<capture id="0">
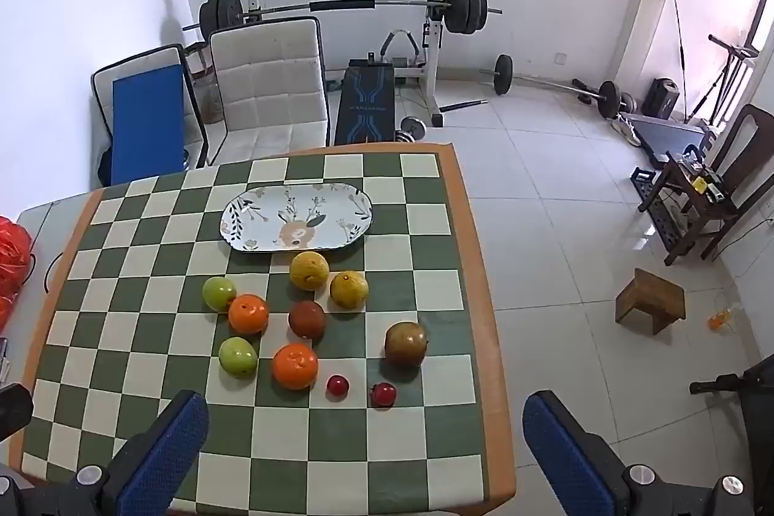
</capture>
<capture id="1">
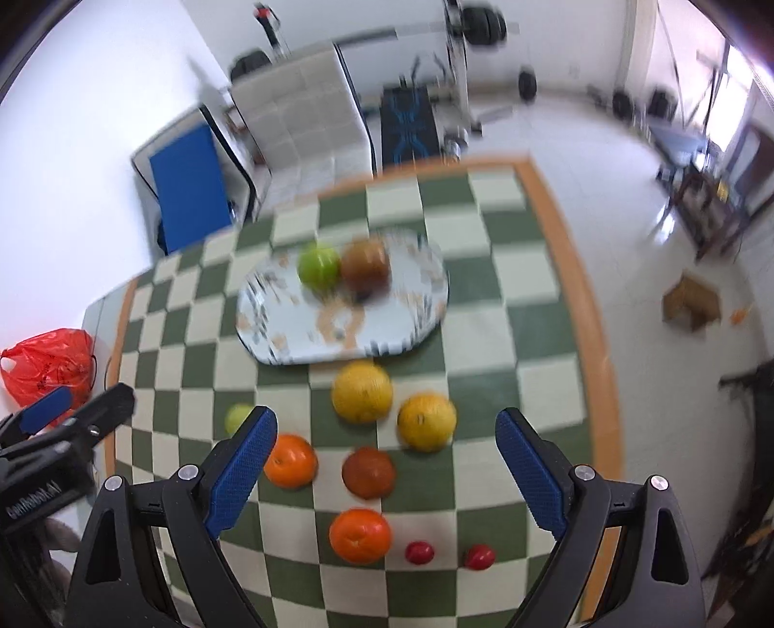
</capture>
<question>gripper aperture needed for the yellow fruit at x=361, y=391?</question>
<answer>Around 62 mm, I'd say.</answer>
